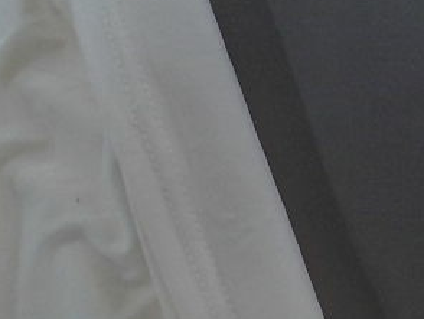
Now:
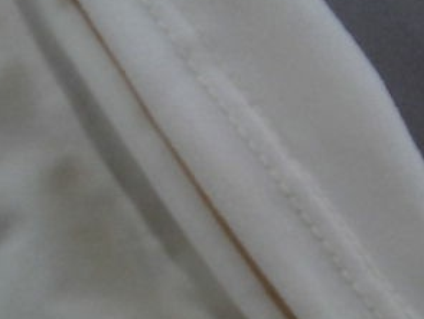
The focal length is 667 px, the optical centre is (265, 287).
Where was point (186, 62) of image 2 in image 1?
out of view
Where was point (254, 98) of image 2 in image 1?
out of view
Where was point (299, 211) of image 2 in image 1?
out of view
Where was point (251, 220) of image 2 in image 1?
out of view
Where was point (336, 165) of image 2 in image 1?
out of view
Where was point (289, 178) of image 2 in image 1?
out of view
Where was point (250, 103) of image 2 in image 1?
out of view
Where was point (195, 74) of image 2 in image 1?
out of view
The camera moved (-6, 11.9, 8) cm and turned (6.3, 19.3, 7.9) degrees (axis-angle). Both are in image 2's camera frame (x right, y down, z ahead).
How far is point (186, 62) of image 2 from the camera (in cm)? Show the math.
Same point in image 1: out of view, so can't triangulate
Depth by eye ≈ 13.7 cm
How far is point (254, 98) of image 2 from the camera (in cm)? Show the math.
Same point in image 1: out of view, so can't triangulate
Depth by eye ≈ 13.6 cm
